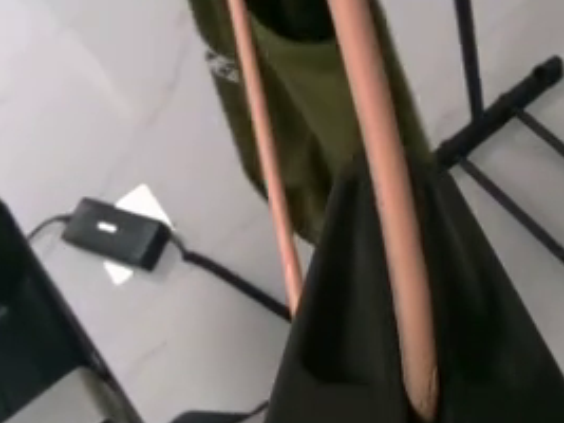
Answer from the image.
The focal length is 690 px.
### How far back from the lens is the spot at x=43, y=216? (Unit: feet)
4.9ft.

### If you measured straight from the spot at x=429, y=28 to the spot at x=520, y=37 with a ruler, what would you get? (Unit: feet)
0.6ft.

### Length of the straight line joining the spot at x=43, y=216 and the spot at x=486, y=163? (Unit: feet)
3.0ft.

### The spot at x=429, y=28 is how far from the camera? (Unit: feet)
4.6ft.

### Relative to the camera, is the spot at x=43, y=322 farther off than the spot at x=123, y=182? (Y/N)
N.

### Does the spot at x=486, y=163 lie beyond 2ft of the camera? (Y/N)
Y.

